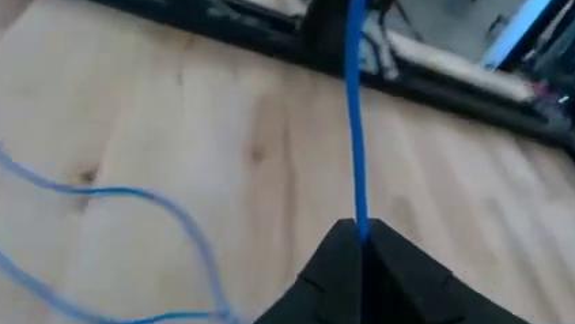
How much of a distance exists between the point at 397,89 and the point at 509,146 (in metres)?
0.156

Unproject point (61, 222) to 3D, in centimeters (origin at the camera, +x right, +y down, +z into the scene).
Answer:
(-11.5, 3.1, 23.2)

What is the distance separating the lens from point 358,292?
0.068 m

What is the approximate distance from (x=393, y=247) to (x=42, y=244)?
0.197 meters

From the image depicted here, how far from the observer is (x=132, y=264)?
230 mm

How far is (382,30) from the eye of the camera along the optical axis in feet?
1.501

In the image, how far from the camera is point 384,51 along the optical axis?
0.486m

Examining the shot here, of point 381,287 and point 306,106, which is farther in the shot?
point 306,106

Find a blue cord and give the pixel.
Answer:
(354, 87)

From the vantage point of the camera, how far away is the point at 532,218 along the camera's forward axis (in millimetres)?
415

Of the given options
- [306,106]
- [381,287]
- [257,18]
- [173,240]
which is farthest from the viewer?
[257,18]

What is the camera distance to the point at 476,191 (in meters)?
0.408

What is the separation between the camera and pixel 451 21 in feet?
11.483

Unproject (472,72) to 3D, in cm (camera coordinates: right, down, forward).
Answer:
(26.6, -12.8, 61.3)

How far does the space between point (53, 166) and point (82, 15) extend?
0.541ft

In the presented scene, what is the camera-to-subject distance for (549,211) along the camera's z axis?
1.431 feet

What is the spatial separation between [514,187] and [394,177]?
0.161m

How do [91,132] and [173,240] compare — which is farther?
[91,132]
